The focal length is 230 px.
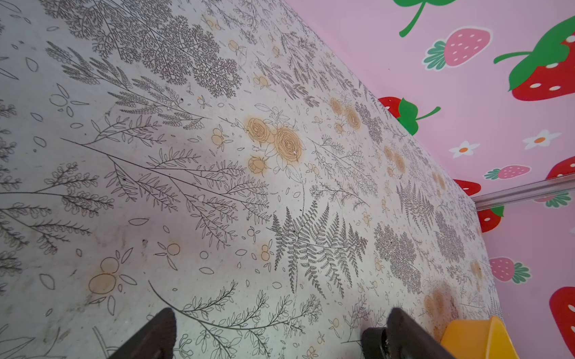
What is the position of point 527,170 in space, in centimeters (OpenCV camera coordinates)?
(66.4, -2.3, 64.4)

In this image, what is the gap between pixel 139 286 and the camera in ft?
0.47

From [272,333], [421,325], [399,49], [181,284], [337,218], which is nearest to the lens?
[181,284]

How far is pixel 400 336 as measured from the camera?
0.08 m

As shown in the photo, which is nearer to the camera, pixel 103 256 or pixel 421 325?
pixel 103 256

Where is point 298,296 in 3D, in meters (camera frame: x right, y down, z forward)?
(0.010, 0.106, 0.215)

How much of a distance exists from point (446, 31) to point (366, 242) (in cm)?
37.1

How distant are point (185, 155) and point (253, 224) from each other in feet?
0.27

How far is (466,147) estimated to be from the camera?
0.61m

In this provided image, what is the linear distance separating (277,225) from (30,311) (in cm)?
16.9

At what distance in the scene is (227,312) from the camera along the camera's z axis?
0.563ft

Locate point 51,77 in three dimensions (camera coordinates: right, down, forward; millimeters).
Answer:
(-155, -63, 150)

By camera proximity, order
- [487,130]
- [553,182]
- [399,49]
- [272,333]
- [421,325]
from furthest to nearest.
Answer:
[553,182], [487,130], [399,49], [421,325], [272,333]

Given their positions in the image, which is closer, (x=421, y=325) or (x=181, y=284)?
(x=181, y=284)

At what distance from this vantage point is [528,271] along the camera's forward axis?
0.63m

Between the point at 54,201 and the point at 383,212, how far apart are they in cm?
37.1

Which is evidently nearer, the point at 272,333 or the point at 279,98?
the point at 272,333

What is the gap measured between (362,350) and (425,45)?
1.553 feet

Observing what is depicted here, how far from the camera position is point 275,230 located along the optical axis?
0.730 feet

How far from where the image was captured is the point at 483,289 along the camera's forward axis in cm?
55.1

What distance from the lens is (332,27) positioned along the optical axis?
1.388ft

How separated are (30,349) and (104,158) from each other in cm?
10.4

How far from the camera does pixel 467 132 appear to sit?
57.0cm
